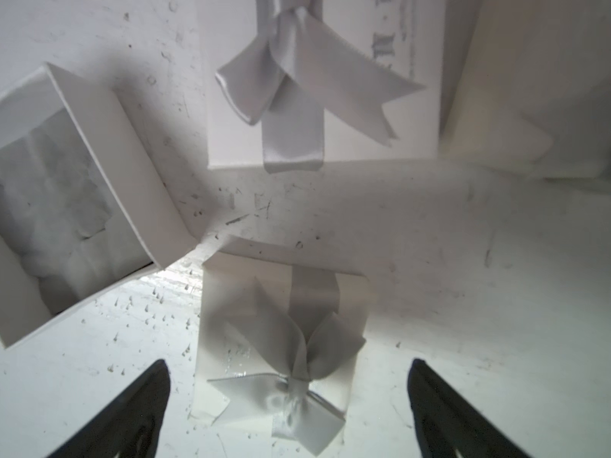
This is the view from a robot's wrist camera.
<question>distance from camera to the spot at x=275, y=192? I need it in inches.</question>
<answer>It's 4.7 inches away.</answer>
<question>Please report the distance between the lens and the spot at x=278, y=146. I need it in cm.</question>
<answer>Looks like 8.0 centimetres.</answer>
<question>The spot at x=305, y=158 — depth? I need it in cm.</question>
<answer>Roughly 8.2 centimetres from the viewpoint.</answer>
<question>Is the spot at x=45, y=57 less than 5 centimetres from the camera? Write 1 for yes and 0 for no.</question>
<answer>0</answer>
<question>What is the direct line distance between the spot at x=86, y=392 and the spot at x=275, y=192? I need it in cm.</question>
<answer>Somewhere around 14.4 centimetres.</answer>
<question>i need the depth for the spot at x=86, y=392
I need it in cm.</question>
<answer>Close to 13.2 centimetres.</answer>
